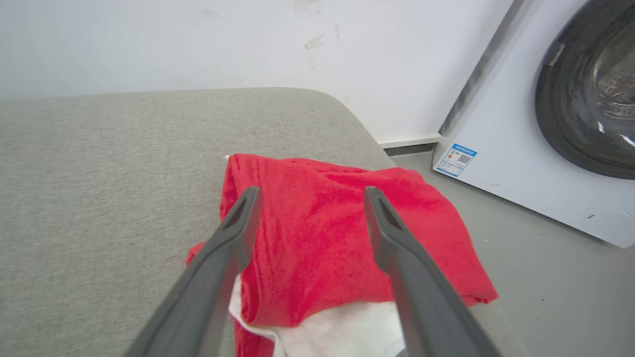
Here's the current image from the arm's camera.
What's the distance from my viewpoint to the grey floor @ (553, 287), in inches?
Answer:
Approximately 27.5 in.
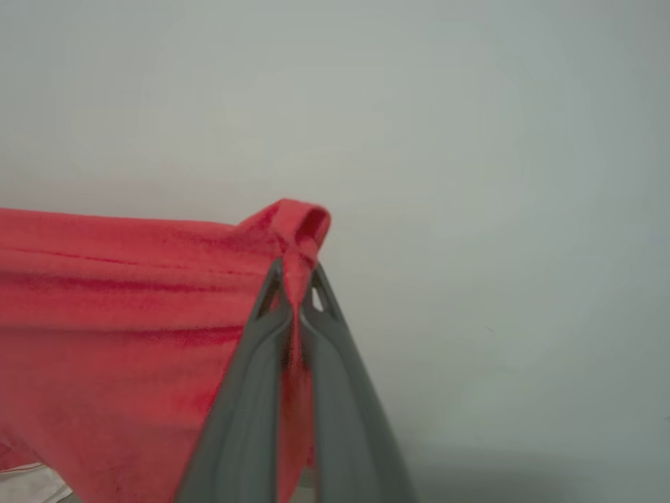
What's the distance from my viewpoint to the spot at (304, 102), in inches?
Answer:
Approximately 8.9 in.
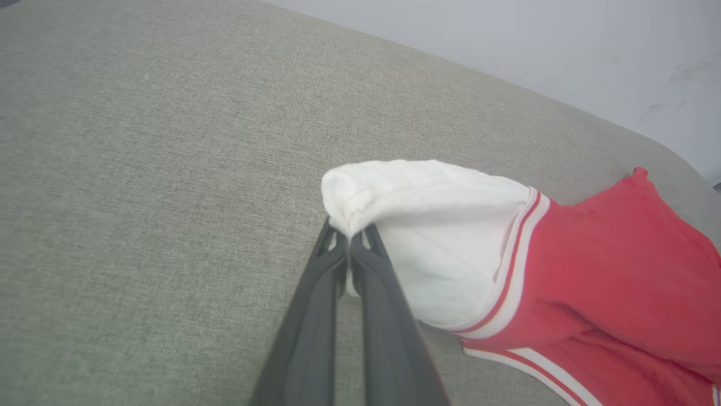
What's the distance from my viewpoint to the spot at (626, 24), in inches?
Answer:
Approximately 20.5 in.
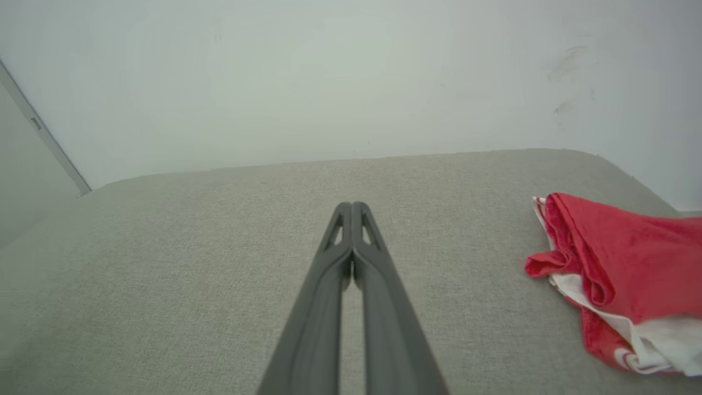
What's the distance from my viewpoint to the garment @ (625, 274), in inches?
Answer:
Approximately 8.3 in.
